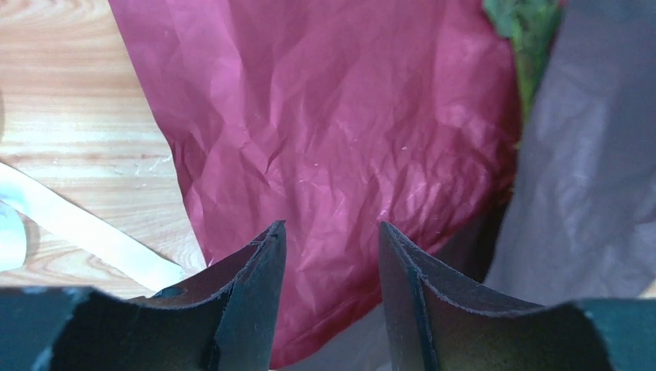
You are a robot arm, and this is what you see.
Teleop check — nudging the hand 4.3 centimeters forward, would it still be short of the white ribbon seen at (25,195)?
Yes

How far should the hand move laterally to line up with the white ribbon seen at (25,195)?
Left: 23.6 centimeters

